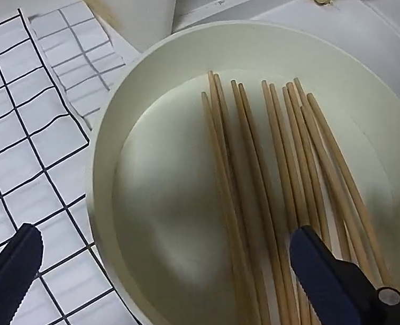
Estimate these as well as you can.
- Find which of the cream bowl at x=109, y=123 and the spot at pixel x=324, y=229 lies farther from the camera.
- The spot at pixel x=324, y=229
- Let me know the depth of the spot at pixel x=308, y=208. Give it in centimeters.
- 26.5 cm
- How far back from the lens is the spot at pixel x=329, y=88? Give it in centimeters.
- 31.5 cm
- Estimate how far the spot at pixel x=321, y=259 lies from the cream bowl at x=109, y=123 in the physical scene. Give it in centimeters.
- 16.9 cm
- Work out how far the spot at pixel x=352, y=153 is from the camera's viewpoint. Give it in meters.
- 0.301 m
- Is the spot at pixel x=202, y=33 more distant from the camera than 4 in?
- Yes
